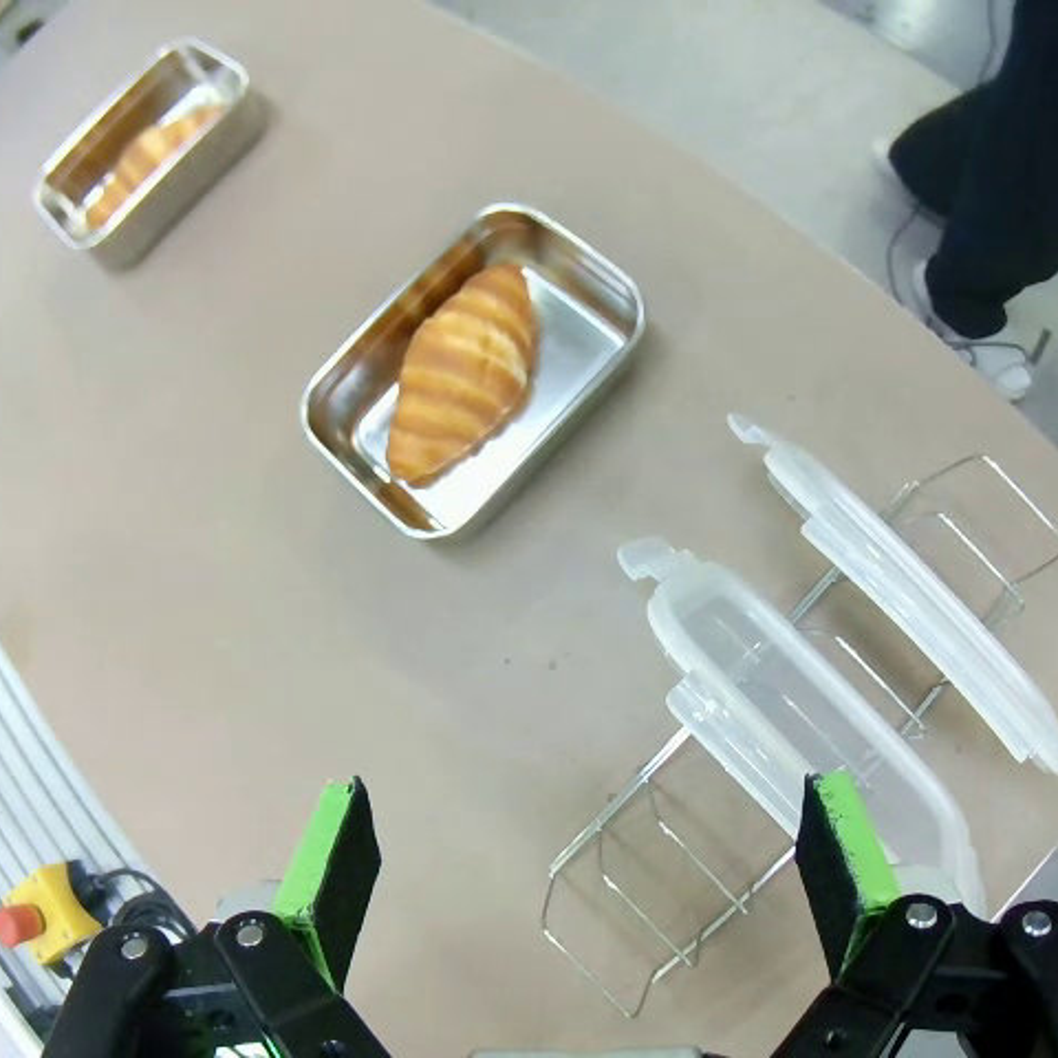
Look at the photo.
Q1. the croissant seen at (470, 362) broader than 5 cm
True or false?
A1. true

